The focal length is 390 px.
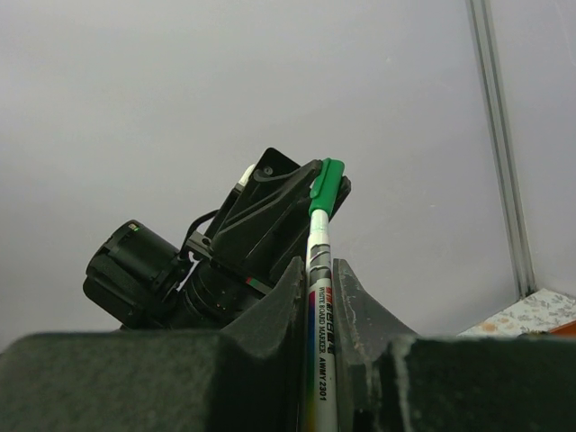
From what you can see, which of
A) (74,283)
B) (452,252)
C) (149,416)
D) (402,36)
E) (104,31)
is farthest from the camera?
(452,252)

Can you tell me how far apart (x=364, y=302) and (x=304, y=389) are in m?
0.025

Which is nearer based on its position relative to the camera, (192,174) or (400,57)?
(192,174)

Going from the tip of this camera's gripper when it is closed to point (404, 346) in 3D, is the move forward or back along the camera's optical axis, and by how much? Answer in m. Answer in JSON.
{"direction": "back", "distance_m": 0.110}

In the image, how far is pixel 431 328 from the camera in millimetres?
841

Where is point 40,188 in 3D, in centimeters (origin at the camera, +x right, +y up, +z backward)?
(-37.4, 4.1, -62.2)

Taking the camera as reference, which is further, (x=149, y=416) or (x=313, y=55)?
(x=313, y=55)

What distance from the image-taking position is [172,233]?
678 mm

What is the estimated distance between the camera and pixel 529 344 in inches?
1.25

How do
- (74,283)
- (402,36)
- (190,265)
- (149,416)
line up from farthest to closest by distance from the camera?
(402,36)
(74,283)
(190,265)
(149,416)

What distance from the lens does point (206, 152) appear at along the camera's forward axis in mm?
671

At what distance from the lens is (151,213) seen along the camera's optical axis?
66.4 centimetres

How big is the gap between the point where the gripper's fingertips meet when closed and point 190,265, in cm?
19.8

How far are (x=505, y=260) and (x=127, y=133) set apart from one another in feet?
2.722

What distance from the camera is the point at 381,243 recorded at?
77.8cm

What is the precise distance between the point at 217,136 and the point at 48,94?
249 mm

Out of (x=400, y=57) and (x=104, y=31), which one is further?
(x=400, y=57)

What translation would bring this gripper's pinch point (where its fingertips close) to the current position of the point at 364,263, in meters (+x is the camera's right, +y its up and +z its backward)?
(0.141, -0.075, -0.623)

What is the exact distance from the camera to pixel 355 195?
749 mm

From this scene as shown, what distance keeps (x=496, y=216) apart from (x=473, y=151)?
163 millimetres

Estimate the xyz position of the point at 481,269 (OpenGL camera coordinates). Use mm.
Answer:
(445, -123, -853)

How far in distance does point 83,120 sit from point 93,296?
395 millimetres

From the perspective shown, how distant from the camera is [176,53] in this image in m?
0.639

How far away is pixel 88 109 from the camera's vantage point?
2.042 ft

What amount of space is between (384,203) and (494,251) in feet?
1.028

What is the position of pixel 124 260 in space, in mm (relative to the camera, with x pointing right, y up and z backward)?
(-122, -34, -304)

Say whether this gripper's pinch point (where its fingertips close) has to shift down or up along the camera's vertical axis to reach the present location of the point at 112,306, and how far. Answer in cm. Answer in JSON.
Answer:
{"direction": "down", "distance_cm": 5.3}
